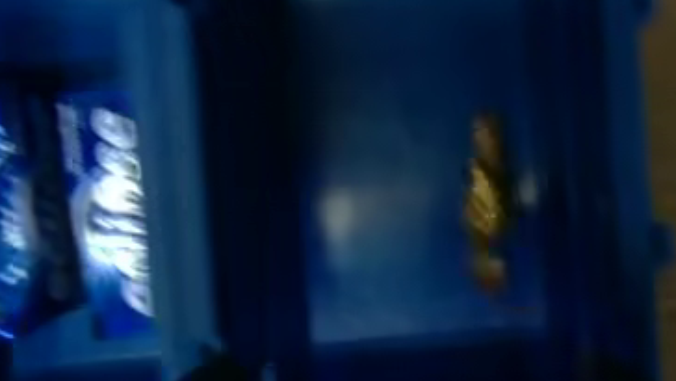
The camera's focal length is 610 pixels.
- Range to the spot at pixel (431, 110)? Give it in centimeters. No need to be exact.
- 20 centimeters.
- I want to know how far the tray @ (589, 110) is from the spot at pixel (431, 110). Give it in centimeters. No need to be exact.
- 7 centimeters.
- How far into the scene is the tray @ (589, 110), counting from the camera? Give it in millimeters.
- 133 millimeters.
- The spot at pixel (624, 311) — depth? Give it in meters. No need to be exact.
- 0.12 meters.
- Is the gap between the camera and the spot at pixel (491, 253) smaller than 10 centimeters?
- No.
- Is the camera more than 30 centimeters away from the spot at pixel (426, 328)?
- No.
